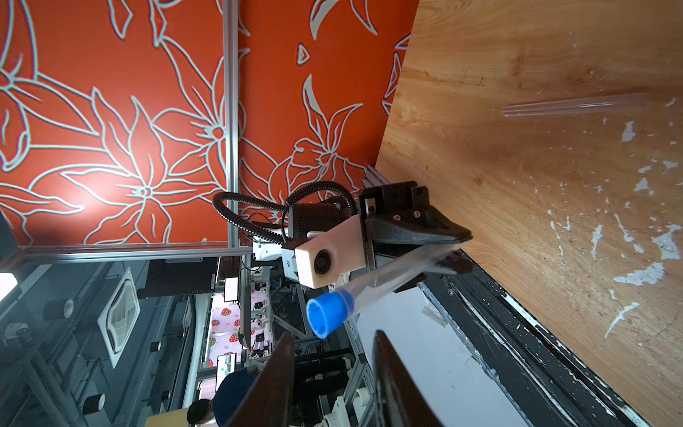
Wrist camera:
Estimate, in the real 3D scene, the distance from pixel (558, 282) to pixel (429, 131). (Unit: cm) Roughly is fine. 34 centimeters
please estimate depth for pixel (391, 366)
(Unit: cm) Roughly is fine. 8 centimeters
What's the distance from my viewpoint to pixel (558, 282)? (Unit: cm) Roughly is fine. 31 centimeters
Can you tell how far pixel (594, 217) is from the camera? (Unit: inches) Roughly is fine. 11 inches
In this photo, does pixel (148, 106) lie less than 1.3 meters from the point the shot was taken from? yes
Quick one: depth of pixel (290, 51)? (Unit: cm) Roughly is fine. 58 centimeters
